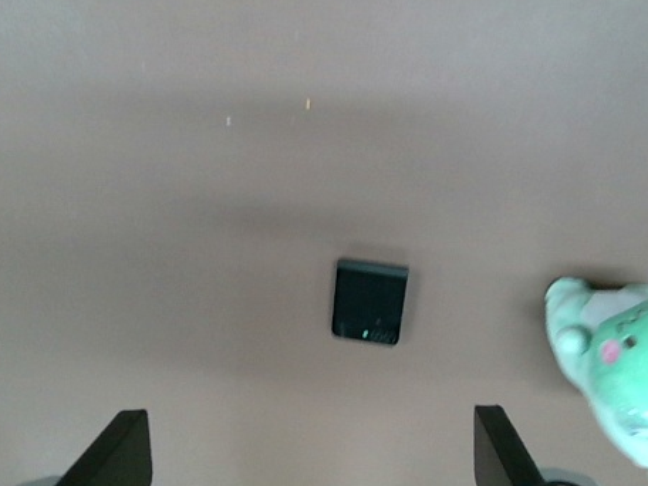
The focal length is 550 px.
What's the z-distance of the surface at 425,134 from the camera?
50.4 cm

Could you estimate how far the surface at 600,192 is from the camera?
49.0 cm

Need to know the nearer one: the surface at 576,100 or the surface at 104,212.
the surface at 576,100

the surface at 517,458 or the surface at 517,90 nearer to camera
the surface at 517,458

